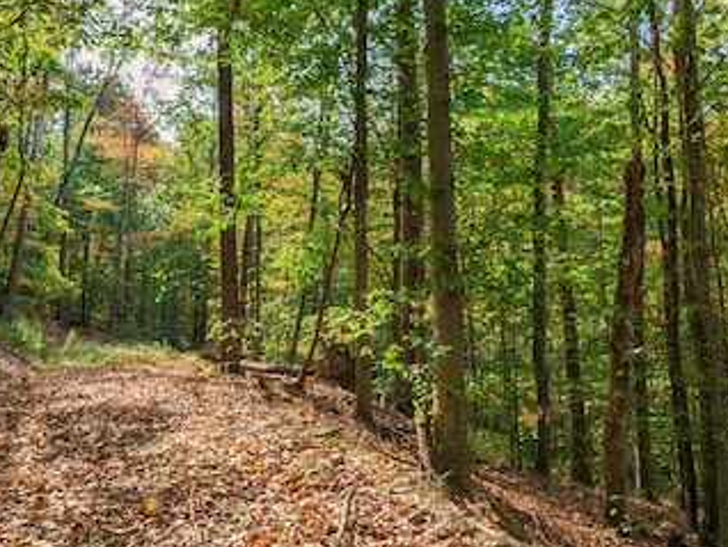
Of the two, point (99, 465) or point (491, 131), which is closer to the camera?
point (99, 465)

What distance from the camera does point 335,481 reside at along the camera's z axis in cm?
542

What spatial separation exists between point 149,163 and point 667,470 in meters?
22.9

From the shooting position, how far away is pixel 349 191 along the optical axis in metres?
8.75

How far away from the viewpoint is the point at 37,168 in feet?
40.0

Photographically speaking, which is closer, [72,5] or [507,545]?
[507,545]

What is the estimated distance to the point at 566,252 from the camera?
12.3 m

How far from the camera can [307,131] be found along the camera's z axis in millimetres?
8403

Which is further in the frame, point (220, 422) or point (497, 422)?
point (497, 422)

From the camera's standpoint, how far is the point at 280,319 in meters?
19.0

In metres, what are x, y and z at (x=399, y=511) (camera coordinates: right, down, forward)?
(0.21, 1.66, 4.87)

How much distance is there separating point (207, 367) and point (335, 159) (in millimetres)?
6866

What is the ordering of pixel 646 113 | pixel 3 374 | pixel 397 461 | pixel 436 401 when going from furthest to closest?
pixel 3 374 > pixel 646 113 > pixel 397 461 > pixel 436 401

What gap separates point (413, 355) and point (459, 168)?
3210 millimetres

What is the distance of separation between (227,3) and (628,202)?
17.7 feet

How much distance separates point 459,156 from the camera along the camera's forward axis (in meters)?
9.74

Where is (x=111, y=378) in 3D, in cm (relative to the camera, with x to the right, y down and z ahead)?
(-442, 181, 1105)

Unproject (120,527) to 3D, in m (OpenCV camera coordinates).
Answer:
(-1.76, 1.80, 4.62)

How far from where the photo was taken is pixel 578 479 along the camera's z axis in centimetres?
1300

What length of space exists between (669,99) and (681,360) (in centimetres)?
339

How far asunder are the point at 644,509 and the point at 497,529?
7.17 m

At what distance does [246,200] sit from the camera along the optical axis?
10203 mm

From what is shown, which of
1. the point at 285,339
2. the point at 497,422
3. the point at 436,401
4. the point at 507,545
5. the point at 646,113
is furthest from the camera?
the point at 497,422
